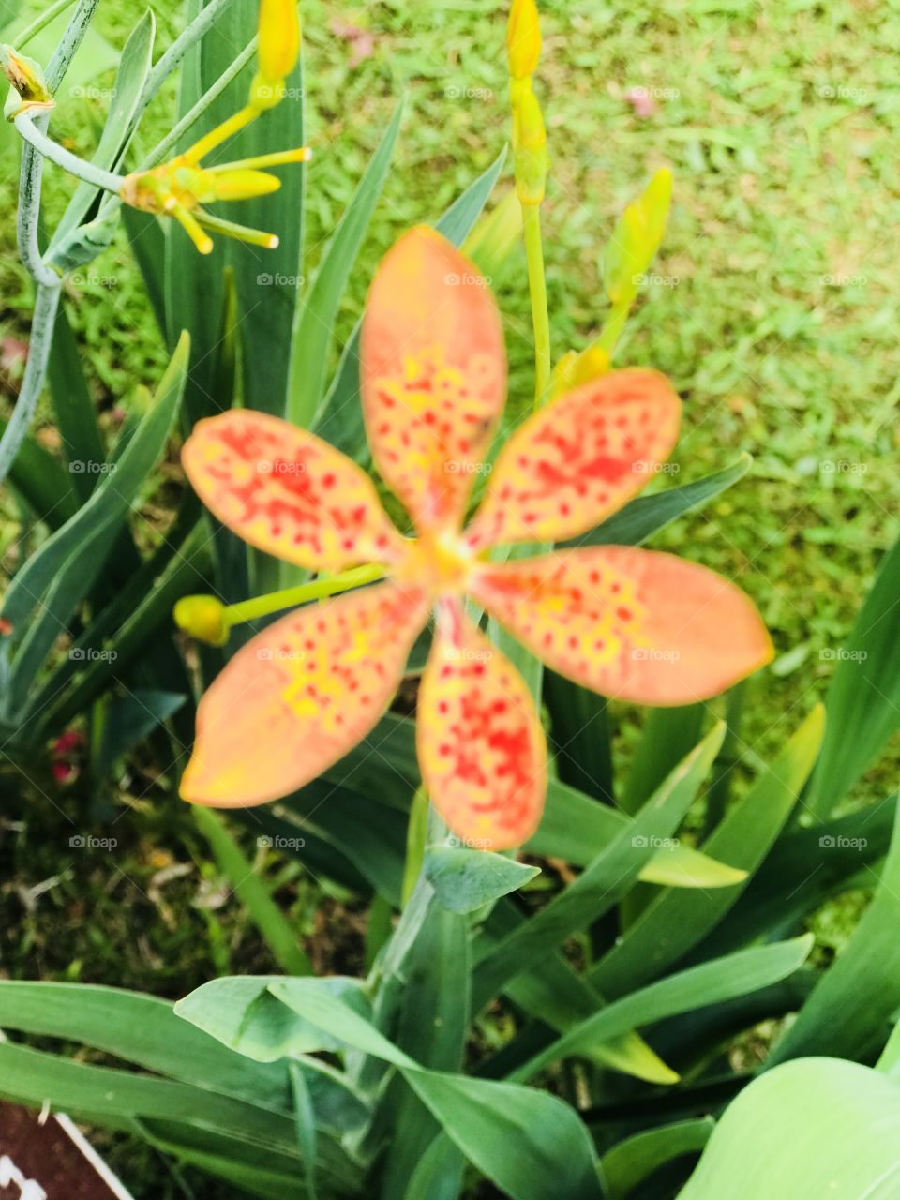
Need the spotted petal @ x=431, y=376's length. In centimetres, please. Reply in plain English. Roughly 2.7 cm.
Do you know how wide the spotted petal @ x=431, y=376 is, in centimetres? Reply in plain English. About 1.3 cm across.
What's the grasp width for the orange flower, in centimetres? Reply in plain English. That'd be about 5.0 cm.
Along the viewing direction, how far away is the spotted petal @ x=431, y=376, in centimetres? Reply in plain English. Roughly 15.0 cm from the viewpoint.
Of the two, the green leaf @ x=333, y=286 and the thin green stem @ x=539, y=303, which is closest to the camera? Reply in plain English. Should be the thin green stem.
I'd like to know the distance between the orange flower @ x=446, y=564 and the thin green stem @ x=539, y=303. In centimetres, please. Reply in plain English. Somewhere around 2.5 cm.
